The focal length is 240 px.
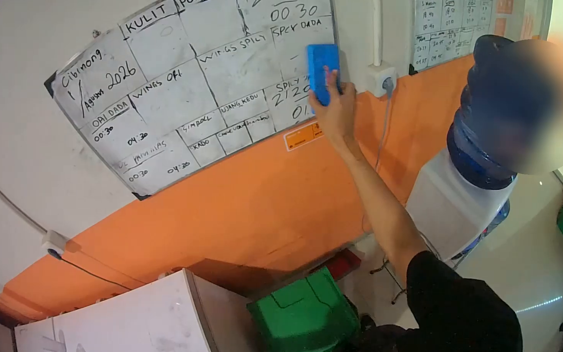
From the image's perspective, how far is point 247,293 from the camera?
1.321m

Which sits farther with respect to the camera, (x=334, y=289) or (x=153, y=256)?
(x=334, y=289)

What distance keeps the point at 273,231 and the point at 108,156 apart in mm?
681

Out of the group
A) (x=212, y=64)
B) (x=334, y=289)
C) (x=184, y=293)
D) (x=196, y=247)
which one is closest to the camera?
(x=212, y=64)

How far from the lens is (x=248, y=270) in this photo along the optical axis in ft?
3.920

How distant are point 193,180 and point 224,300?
0.569 metres

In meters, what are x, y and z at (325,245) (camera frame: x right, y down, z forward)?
(0.246, 0.397, 1.284)

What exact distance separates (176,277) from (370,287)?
1.128 meters

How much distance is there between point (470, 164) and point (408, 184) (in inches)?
28.97

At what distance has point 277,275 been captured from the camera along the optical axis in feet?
4.329

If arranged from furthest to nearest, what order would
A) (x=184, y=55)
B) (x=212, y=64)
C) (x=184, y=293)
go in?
(x=184, y=293), (x=212, y=64), (x=184, y=55)

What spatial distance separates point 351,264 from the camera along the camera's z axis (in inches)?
53.49

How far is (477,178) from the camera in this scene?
1.603 feet

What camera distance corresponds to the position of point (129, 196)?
52.4cm

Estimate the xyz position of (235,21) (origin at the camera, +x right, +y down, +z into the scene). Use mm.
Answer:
(-86, -278, 355)

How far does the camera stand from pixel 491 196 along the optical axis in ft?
1.627

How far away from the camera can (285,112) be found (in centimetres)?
54.9

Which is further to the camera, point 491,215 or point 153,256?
point 153,256

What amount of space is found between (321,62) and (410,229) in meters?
0.375

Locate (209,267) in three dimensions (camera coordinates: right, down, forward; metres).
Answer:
(-0.355, 0.448, 1.060)

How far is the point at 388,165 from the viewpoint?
0.928 metres

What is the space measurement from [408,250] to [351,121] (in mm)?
275

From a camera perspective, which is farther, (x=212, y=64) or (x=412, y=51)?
(x=412, y=51)
